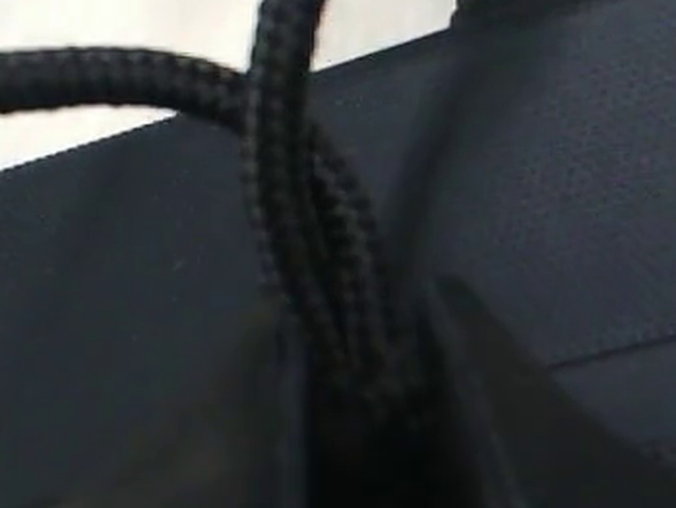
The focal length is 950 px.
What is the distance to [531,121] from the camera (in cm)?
14.2

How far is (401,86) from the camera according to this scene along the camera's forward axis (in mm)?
150

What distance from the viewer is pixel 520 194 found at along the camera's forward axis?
14.0 cm

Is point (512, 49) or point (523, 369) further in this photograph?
point (512, 49)

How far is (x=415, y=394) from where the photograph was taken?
0.351 ft

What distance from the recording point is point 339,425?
107 mm

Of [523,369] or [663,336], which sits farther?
[663,336]

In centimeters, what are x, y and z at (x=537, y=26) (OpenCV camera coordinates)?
(3.1, -3.6, 14.6)

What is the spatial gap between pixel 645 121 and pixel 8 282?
10.4cm

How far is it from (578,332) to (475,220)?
0.022 m

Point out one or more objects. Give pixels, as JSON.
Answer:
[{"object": "black cord", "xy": [305, 70]}]

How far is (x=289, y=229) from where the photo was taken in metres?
0.106

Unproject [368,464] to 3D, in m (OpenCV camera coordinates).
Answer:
(0.003, 0.023, 0.108)

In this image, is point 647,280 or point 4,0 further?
point 4,0

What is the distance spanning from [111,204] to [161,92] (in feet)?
0.183

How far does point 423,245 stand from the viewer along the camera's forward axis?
0.466 feet

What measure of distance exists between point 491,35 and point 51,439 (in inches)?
3.59

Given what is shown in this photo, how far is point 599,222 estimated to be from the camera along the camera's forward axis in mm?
135
